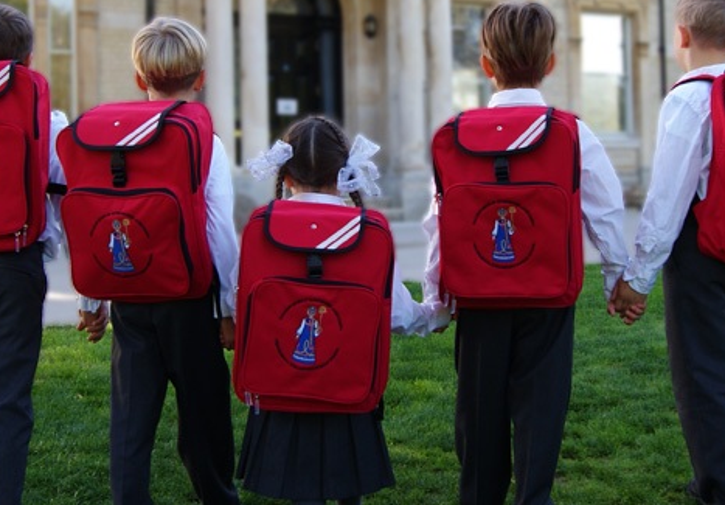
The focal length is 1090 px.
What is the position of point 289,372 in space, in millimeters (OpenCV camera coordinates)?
(-229, 375, 3431)

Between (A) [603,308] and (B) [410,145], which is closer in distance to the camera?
(A) [603,308]

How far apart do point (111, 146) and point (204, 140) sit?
0.97ft

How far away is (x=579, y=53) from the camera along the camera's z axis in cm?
2075

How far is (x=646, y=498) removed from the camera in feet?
14.3

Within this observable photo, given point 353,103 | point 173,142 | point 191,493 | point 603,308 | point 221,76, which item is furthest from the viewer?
point 353,103

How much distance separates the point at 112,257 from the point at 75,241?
0.46ft

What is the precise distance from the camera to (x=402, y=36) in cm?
1717

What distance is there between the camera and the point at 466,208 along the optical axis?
3608 mm

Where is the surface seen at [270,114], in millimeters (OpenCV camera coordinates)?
(-1532, -2311, 18157)

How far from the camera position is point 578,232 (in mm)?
3651

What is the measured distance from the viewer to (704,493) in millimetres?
3802

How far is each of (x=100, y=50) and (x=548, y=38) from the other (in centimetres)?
1393

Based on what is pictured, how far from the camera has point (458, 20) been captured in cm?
1986

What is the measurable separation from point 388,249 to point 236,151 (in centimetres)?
1417

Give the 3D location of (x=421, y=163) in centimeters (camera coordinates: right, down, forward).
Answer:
(94, -141, 1729)

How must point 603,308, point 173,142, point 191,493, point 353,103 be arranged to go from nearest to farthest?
1. point 173,142
2. point 191,493
3. point 603,308
4. point 353,103

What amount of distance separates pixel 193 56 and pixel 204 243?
0.67 metres

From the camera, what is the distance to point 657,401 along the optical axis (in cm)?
564

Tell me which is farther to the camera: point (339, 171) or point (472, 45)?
point (472, 45)

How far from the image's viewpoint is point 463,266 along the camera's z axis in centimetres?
363

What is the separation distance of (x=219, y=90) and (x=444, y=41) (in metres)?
4.04
